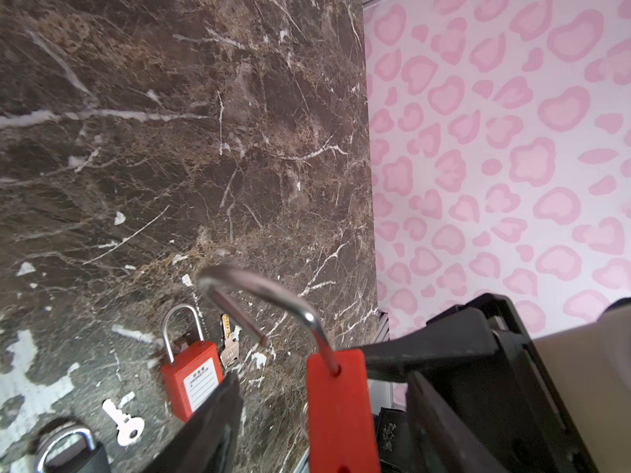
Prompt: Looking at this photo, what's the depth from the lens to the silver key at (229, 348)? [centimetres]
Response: 26.9 cm

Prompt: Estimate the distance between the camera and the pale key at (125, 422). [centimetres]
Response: 19.1 cm

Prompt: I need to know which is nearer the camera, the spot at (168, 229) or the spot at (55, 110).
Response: the spot at (55, 110)

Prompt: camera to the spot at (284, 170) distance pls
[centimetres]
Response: 33.9 cm

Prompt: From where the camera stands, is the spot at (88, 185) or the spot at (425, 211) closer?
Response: the spot at (88, 185)

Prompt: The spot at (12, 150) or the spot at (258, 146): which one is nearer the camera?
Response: the spot at (12, 150)

